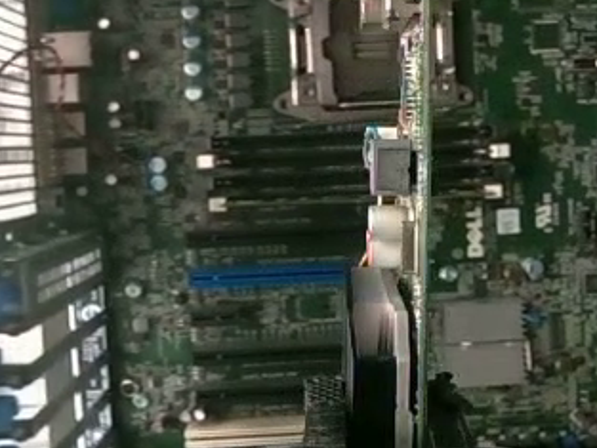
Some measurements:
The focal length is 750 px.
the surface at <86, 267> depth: 36.7 centimetres.
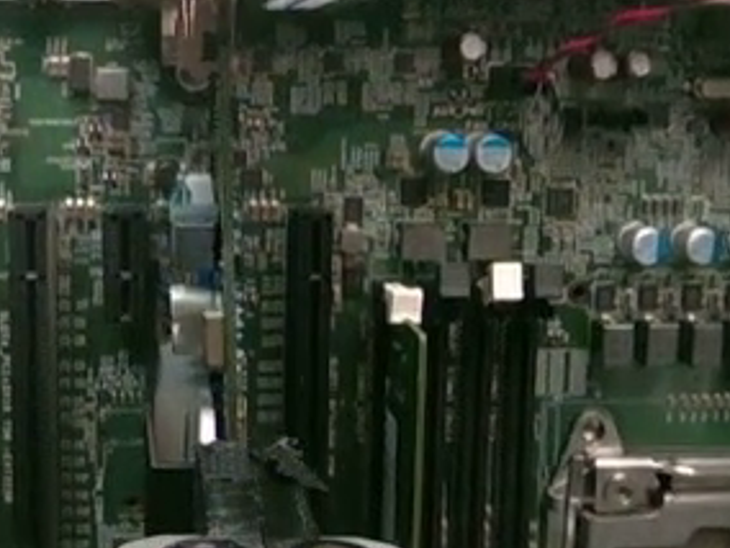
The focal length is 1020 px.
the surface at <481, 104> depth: 23.1 centimetres.
